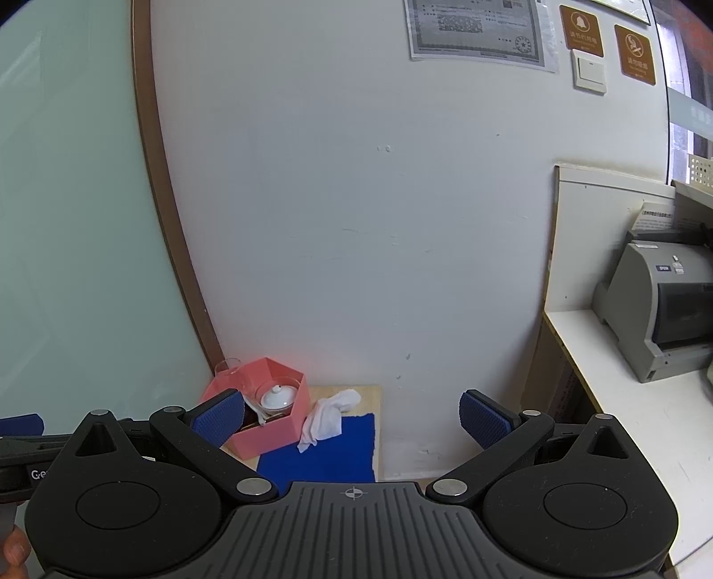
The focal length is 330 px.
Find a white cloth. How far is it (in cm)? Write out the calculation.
Location: (323, 423)
Edge pixels: (311, 411), (341, 429)
Size in pixels = sqrt((341 - 311)^2 + (429 - 411)^2) = 35 px
Real size: about 8.2 cm
Distance from the camera = focal length * real size / size in pixels = 330 * 8.2 / 35 = 77.3 cm
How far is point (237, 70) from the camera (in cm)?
50.0
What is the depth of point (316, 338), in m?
0.80
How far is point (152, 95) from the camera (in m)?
0.51
